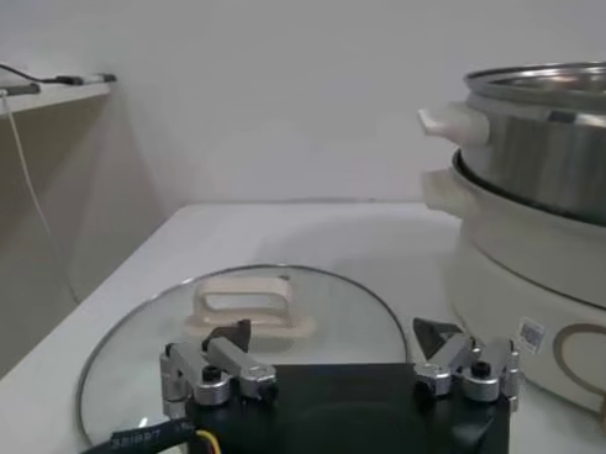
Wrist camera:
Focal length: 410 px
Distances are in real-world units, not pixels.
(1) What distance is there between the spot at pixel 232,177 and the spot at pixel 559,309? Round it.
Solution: roughly 54 cm
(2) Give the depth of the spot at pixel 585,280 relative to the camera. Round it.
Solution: 25 cm from the camera.
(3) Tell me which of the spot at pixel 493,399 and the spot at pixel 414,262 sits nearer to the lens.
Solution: The spot at pixel 493,399.
